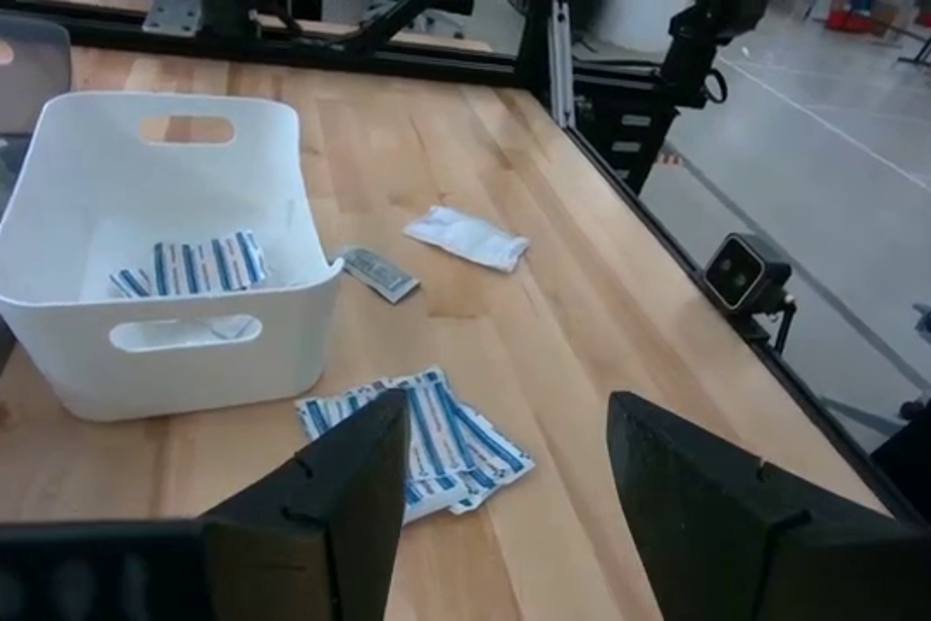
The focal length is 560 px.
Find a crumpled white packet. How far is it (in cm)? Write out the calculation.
Pixel: (466, 237)
Edges: (419, 217), (520, 257)
Apparent size = √((520 - 419)² + (257 - 217)²) = 109 px
Physical size ≈ 8.6 cm
Depth = focal length · physical size / apparent size = 560 · 8.6 / 109 = 44.2 cm
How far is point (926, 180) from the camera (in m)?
3.258
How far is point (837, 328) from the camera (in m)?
1.979
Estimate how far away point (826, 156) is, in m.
3.280
